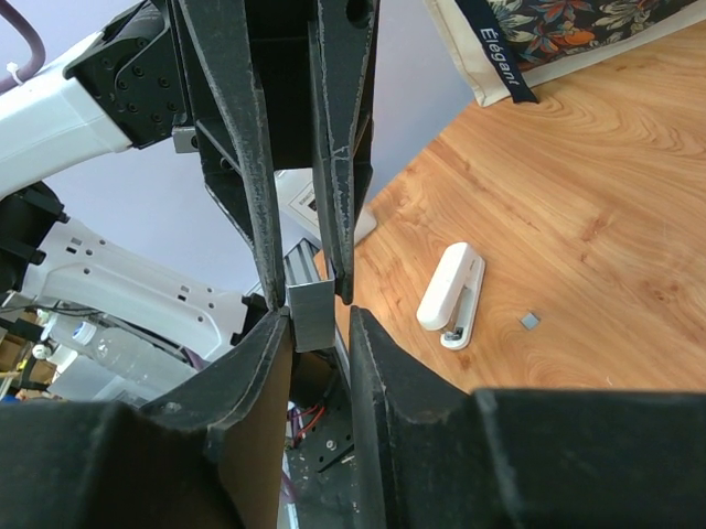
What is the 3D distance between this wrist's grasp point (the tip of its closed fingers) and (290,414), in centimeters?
45.0

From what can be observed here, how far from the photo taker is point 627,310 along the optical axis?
0.383 metres

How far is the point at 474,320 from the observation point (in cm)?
47.8

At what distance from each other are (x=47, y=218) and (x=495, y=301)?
0.420 m

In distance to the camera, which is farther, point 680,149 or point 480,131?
point 480,131

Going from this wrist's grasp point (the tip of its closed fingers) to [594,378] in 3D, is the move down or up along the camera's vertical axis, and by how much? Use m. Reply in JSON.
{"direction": "down", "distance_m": 0.070}

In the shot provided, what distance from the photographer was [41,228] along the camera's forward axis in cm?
38.8

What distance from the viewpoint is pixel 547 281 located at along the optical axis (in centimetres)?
44.6

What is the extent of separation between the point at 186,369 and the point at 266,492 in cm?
73.5

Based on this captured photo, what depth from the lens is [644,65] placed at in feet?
1.662

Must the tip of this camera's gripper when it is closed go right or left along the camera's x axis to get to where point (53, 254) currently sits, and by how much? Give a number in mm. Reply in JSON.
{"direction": "left", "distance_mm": 238}

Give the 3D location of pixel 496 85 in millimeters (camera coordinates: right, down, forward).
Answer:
(186, -233, 626)

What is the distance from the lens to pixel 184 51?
153 mm

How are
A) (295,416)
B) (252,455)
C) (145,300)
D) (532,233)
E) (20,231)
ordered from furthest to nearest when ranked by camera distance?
(295,416), (532,233), (145,300), (20,231), (252,455)

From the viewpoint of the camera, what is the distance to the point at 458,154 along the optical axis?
647 millimetres

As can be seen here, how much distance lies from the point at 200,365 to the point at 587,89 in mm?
680

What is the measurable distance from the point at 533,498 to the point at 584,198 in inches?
19.35

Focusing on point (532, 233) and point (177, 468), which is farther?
point (532, 233)

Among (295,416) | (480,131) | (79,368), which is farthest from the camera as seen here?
(79,368)

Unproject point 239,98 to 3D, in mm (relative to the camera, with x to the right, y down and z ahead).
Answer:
(-31, -45, 125)

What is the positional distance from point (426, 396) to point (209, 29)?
11.1 centimetres

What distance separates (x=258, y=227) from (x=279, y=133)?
65 millimetres

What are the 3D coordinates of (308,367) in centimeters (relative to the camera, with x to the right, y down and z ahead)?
(-5.1, 11.5, 53.0)

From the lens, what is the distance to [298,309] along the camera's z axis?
5.06 inches

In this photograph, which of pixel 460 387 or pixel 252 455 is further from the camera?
pixel 460 387

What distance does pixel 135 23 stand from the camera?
238 millimetres

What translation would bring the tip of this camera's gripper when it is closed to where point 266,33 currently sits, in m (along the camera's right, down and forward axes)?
(-0.012, -0.093, 0.003)
